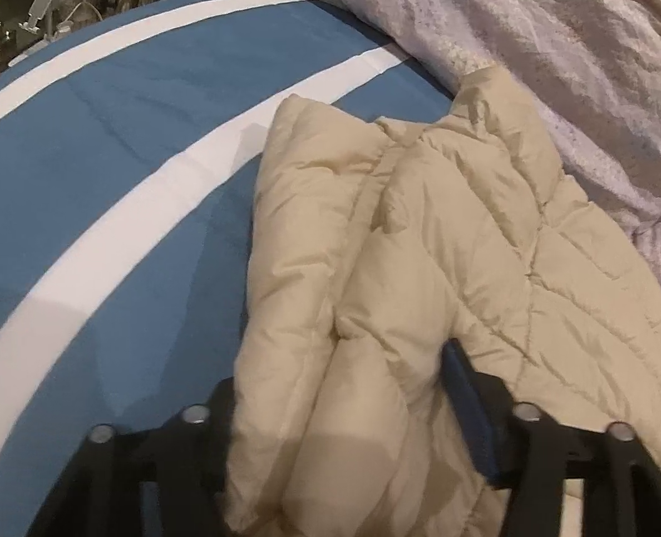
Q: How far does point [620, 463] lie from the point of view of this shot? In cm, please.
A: It's 4.6 centimetres away.
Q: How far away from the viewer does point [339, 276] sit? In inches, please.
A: Estimated at 4.6 inches.
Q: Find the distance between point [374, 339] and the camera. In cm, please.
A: Roughly 10.4 centimetres from the viewpoint.
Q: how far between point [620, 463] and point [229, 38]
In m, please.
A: It's about 0.299 metres.
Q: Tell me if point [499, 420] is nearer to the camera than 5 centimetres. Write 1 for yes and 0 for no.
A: 0
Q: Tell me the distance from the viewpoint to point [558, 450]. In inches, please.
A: Looks like 2.2 inches.
